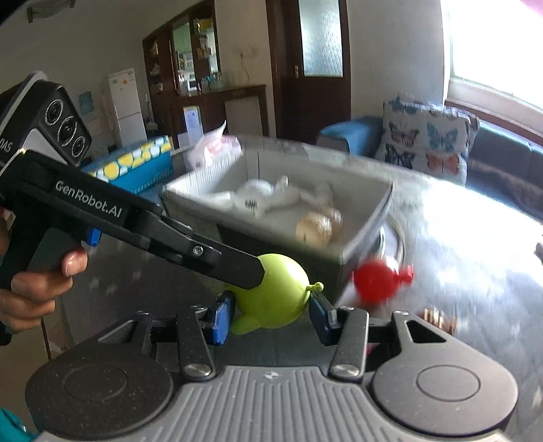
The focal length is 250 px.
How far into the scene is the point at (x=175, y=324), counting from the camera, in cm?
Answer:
Approx. 8.5 cm
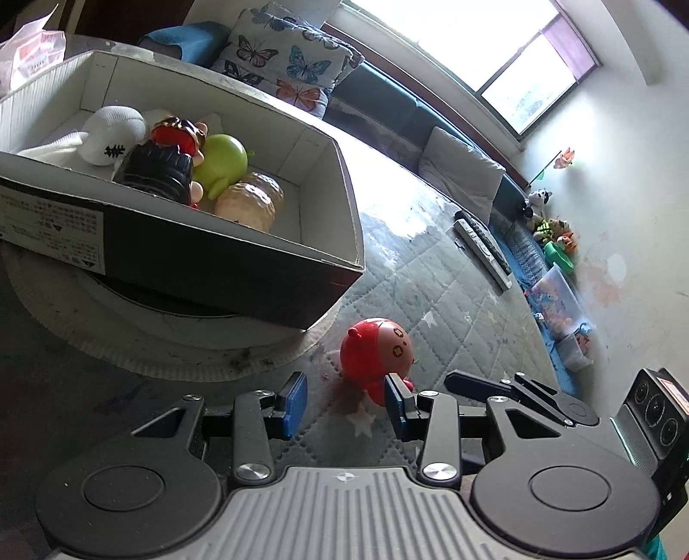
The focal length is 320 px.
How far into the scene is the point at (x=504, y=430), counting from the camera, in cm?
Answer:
Approx. 7.3 cm
